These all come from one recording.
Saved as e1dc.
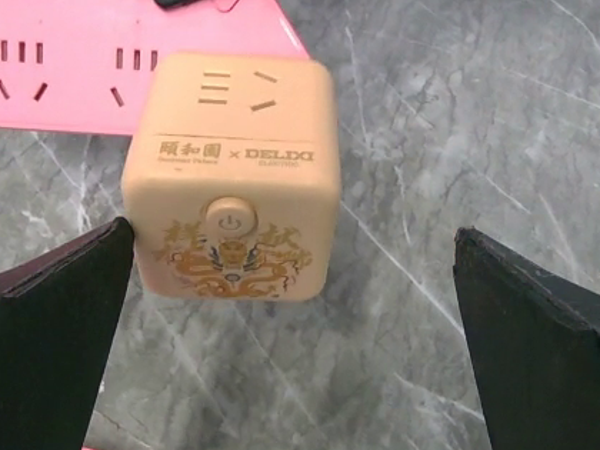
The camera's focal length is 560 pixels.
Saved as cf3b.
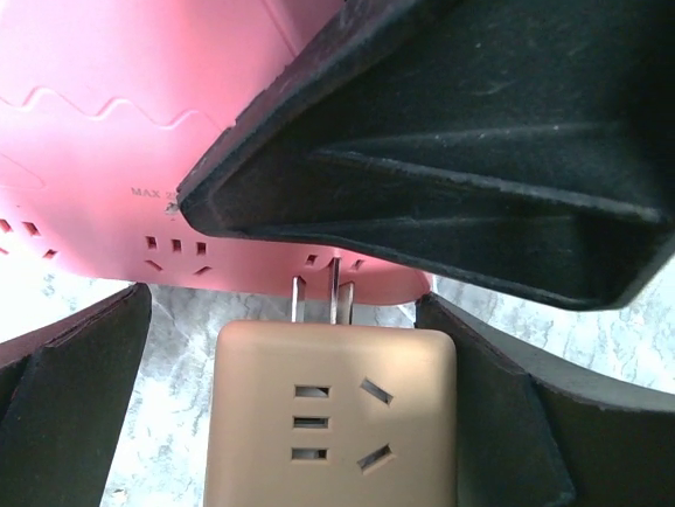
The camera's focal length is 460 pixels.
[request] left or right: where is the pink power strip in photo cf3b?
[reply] left
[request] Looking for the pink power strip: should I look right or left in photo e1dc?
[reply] left
